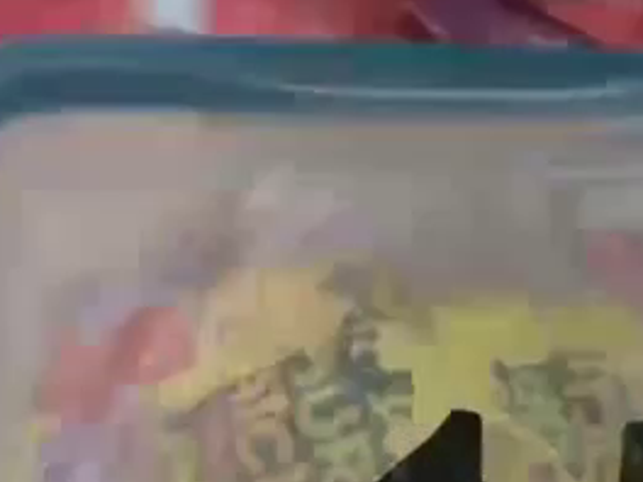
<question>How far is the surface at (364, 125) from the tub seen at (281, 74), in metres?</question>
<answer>0.022 m</answer>
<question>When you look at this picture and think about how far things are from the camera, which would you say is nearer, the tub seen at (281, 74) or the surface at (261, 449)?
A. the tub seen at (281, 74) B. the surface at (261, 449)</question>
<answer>B</answer>
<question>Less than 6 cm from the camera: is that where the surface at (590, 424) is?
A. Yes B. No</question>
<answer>B</answer>
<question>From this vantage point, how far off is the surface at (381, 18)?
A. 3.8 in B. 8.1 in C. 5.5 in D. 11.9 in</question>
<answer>B</answer>
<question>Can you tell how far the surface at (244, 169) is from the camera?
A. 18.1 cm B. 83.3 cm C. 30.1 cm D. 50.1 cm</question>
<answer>A</answer>
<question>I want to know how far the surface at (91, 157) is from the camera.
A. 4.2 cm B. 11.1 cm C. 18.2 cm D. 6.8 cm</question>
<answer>C</answer>
